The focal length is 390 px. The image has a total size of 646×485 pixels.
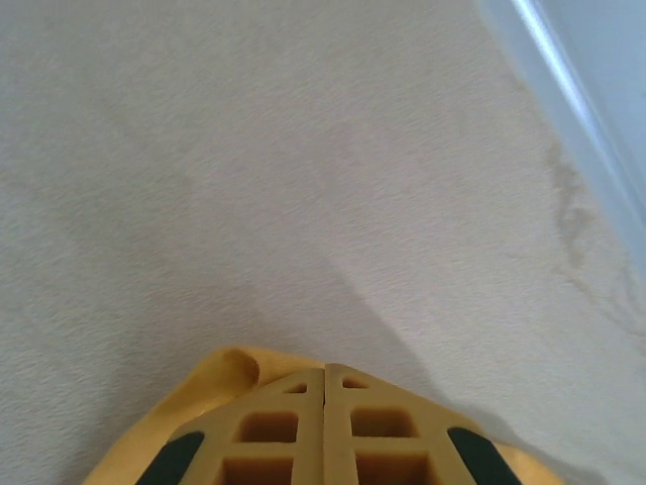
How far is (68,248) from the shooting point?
0.09m

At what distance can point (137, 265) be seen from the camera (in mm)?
100

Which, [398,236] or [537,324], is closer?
[398,236]

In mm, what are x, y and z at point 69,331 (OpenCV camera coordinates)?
(-61, 22, 95)

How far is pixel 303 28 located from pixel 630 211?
184mm

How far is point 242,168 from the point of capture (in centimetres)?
11.0

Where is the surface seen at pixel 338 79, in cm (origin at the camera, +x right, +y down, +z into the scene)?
(0.6, -4.9, 12.0)

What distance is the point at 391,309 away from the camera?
0.440 ft

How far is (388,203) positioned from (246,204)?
48 mm

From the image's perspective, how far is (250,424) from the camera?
0.236ft

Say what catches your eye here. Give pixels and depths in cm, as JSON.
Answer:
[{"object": "cloth", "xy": [217, 368], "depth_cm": 10.4}]

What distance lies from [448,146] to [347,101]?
1.68 inches

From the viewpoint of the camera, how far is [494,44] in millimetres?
146

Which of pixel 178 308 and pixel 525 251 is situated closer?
pixel 178 308

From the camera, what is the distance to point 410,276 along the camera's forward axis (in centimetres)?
13.7

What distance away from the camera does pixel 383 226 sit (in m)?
0.13

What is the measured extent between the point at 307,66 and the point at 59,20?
0.06 m
